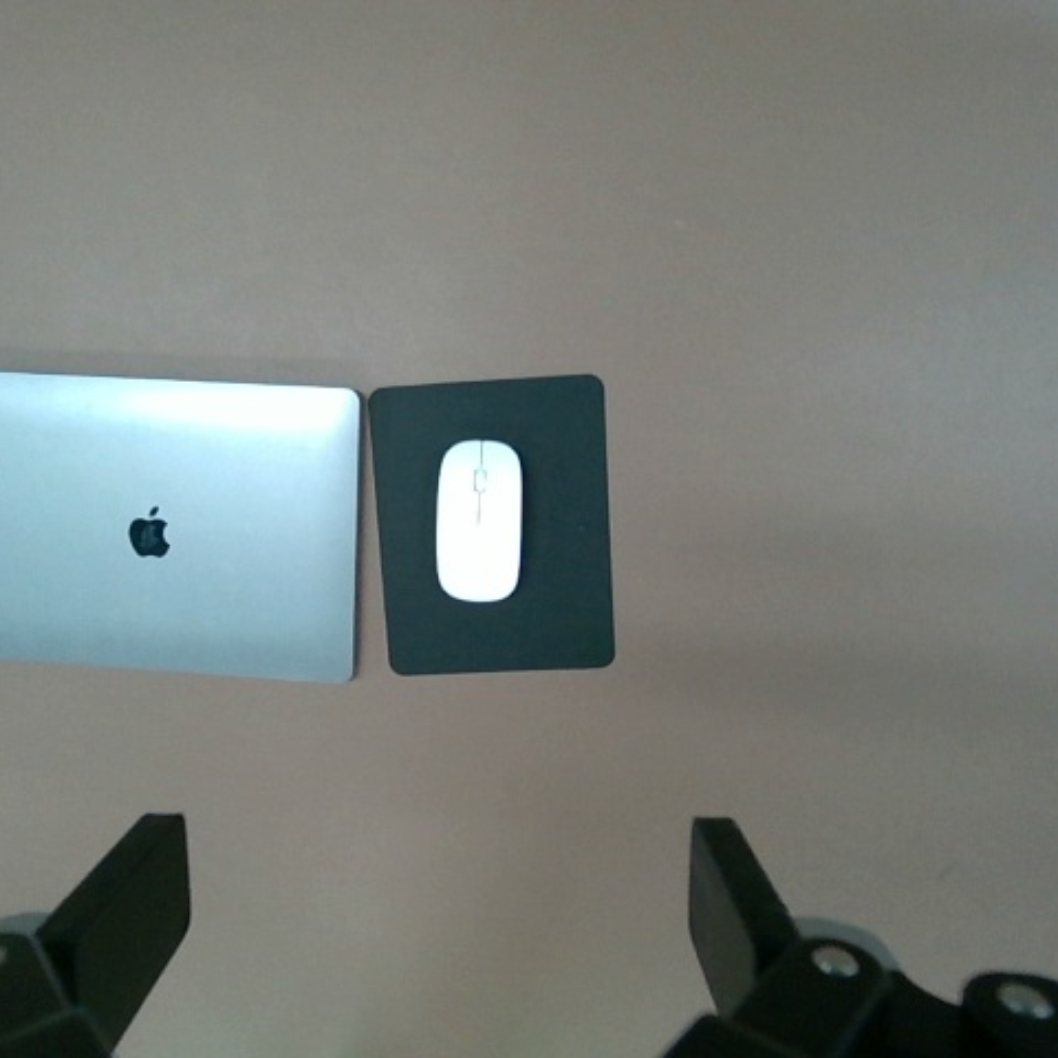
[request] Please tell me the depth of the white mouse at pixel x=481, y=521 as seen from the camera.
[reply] Roughly 58.4 cm.
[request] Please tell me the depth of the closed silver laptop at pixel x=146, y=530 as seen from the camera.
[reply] Roughly 61.3 cm.
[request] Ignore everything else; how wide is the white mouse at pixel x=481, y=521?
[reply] About 5.7 cm.
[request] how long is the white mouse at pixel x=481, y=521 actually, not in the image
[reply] Estimated 11.3 cm.
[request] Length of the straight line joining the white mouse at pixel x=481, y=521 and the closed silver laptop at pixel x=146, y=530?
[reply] Somewhere around 24.3 cm.
